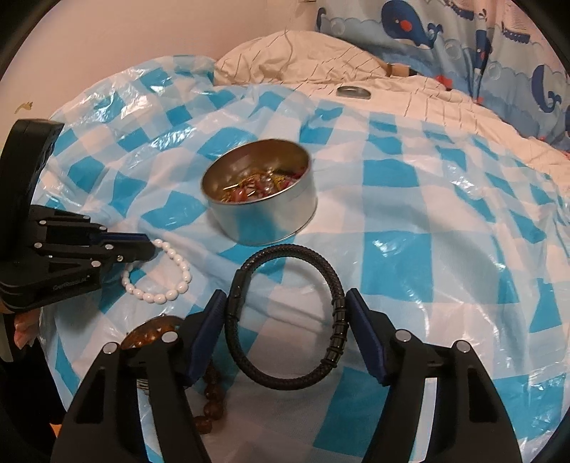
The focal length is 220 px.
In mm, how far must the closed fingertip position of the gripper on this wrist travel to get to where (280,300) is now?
6

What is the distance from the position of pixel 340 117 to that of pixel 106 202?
398 millimetres

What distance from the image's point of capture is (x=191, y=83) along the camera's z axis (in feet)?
1.136

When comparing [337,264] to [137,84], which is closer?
[337,264]

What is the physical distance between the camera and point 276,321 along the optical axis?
13.3cm

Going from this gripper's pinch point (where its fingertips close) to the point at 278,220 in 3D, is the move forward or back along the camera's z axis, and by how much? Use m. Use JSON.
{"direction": "forward", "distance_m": 0.036}

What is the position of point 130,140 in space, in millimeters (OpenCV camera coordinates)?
(-263, -167, 274)

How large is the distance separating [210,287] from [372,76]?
842 mm

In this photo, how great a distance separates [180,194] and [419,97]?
0.715m

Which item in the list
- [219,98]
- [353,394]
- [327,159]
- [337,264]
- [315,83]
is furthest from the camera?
[315,83]

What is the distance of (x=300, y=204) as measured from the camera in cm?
16.8

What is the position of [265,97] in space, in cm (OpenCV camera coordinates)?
(-3.1, -21.8, 28.4)

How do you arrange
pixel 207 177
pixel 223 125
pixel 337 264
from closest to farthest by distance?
pixel 337 264 → pixel 207 177 → pixel 223 125

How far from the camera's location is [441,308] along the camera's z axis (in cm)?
11.6

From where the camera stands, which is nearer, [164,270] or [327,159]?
[164,270]

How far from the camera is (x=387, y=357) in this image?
0.065 metres

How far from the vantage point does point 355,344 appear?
11.5cm

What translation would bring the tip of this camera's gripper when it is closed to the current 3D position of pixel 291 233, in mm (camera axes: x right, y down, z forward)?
(4, -41, 52)

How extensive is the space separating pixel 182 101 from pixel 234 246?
1.188 feet

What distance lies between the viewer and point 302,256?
0.129 m

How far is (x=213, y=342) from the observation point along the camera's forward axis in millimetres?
86

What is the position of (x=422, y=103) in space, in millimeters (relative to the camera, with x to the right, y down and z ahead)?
(404, -403, 459)

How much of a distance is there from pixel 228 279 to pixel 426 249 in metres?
0.147

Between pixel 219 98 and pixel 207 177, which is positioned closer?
pixel 207 177

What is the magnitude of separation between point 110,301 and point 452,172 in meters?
0.382

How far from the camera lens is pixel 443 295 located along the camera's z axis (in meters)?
0.120

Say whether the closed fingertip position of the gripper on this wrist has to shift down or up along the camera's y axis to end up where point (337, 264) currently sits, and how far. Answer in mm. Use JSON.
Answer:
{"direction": "up", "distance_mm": 19}
